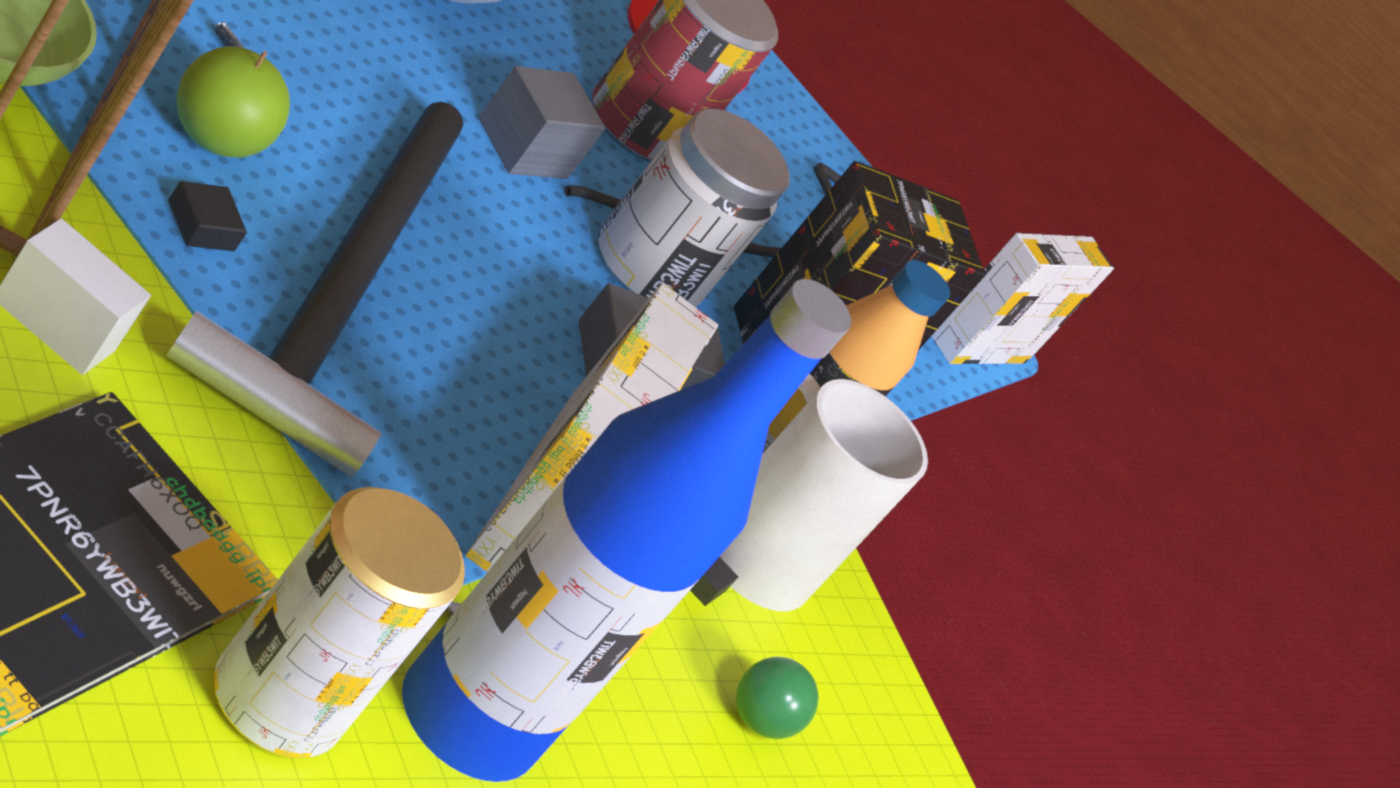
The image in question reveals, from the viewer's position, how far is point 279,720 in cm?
125.6

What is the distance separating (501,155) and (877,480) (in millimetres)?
349

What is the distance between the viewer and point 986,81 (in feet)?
12.181

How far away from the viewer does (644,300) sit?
5.300ft

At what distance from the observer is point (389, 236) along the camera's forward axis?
1.539 metres

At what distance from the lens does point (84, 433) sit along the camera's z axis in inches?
52.35

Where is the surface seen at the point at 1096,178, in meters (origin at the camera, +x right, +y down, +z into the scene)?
(0.519, -0.282, 3.704)

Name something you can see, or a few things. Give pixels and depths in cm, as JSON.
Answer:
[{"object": "mug", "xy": [823, 491], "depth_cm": 149.7}, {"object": "jar", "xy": [695, 207], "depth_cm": 162.8}]

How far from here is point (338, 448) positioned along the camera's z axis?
4.620 feet

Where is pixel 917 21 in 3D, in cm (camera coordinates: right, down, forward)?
(28.6, -48.9, 371.7)

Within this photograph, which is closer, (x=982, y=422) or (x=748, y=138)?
(x=748, y=138)

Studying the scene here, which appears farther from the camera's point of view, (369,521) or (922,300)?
(922,300)

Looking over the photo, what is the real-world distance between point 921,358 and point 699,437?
60.7 centimetres

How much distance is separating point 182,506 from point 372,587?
0.556 feet

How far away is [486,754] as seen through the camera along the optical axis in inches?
52.17

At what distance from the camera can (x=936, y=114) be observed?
11.714 ft

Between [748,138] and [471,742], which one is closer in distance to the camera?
[471,742]

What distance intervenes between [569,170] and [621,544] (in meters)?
0.513
